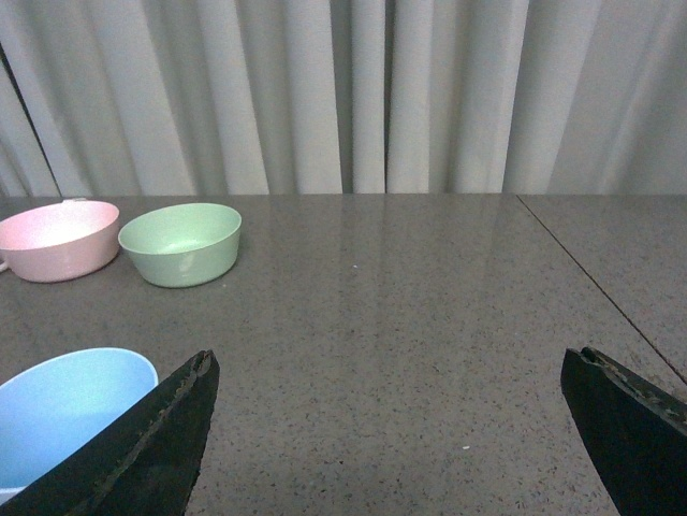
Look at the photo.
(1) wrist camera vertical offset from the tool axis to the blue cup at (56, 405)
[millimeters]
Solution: Approximately 104 millimeters down.
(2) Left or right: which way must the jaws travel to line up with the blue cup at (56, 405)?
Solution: Left, no doubt.
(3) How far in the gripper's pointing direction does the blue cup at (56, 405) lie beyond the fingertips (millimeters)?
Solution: 77 millimeters or so.
